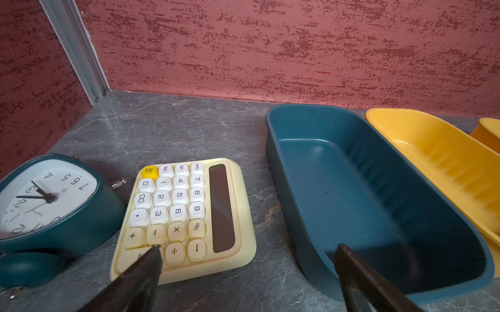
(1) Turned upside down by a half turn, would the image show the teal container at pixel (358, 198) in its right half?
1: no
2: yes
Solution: 1
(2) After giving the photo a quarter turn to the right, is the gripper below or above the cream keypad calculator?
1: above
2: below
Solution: 2
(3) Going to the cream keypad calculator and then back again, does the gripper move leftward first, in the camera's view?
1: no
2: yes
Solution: 2
